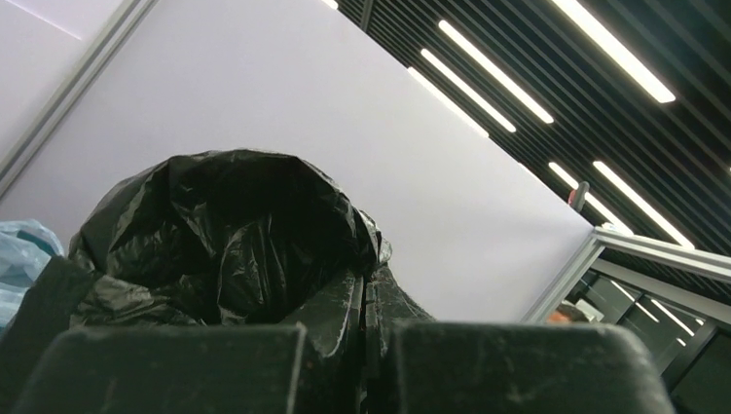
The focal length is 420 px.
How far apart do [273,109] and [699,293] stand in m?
4.765

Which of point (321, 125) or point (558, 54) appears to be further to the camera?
point (558, 54)

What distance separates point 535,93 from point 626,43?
1054mm

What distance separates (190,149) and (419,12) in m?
2.953

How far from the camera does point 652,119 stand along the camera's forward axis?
7.723 ft

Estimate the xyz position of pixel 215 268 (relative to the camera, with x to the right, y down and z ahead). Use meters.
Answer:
(-0.052, 0.021, 0.145)

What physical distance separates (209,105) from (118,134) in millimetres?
186

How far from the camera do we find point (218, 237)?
0.476 ft

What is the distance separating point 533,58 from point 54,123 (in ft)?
8.770

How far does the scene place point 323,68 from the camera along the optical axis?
0.835 m

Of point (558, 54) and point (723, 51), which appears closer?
point (723, 51)

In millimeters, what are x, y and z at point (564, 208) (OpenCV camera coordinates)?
(431, 4, 904)

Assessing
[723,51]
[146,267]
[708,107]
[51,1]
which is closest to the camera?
[146,267]

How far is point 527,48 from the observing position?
2.656m

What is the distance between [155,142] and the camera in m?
0.825

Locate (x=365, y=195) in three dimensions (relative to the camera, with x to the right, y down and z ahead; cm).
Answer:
(0.0, -2.4, 86.7)

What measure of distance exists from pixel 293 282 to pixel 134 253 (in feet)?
0.175

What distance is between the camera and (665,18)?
1.740m

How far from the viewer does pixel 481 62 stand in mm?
3183

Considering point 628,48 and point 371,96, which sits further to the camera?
point 628,48

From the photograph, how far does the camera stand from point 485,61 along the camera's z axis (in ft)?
10.270

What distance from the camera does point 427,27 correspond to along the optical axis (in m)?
3.425

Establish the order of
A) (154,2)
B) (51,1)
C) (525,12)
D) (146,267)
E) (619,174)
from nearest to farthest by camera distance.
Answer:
1. (146,267)
2. (51,1)
3. (154,2)
4. (525,12)
5. (619,174)
